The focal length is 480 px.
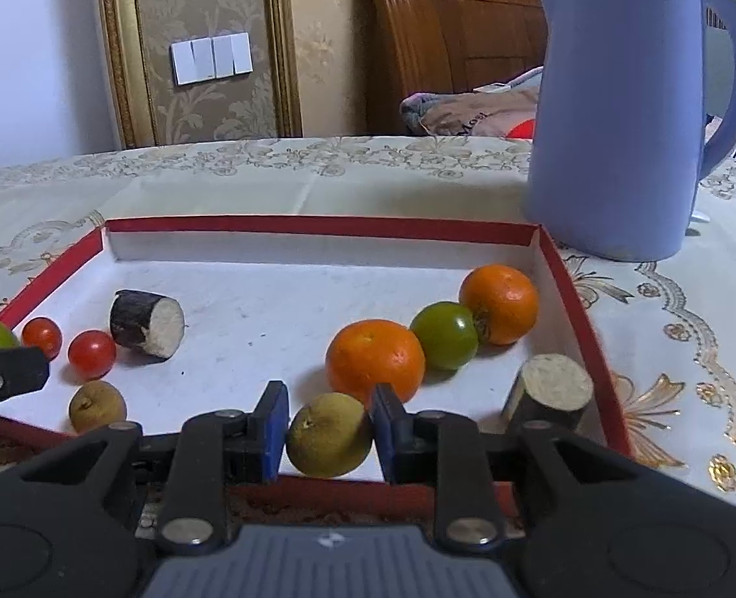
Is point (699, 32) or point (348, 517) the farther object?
point (699, 32)

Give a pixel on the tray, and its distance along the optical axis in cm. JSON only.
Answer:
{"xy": [316, 225], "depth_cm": 32.1}

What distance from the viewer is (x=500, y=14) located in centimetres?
129.5

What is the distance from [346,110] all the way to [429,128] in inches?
10.38

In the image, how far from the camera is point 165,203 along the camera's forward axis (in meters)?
0.438

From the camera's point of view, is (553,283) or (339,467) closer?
(339,467)

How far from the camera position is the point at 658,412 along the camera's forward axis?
8.27 inches

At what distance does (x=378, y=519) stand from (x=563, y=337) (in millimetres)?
138

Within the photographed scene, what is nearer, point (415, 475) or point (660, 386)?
point (415, 475)

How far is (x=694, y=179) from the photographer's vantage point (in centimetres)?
31.8

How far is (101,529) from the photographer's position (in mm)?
52

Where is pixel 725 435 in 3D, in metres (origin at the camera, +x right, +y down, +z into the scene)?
(0.184, 0.071, 0.191)

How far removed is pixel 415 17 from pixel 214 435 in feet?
4.157

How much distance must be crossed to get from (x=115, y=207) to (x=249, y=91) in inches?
26.01

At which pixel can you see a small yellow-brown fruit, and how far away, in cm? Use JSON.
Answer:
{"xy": [329, 435], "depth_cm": 12.3}

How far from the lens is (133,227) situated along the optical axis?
32.7cm

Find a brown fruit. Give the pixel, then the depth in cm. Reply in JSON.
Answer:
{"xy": [96, 405], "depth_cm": 19.2}

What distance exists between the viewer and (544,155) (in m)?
0.360

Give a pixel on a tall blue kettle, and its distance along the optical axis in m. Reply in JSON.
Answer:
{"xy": [619, 109], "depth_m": 0.294}

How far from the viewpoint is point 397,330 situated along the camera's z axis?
21.8 cm

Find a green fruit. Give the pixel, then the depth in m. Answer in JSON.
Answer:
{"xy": [445, 335], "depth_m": 0.226}

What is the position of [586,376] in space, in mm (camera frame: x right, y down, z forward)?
(93, 33, 190)
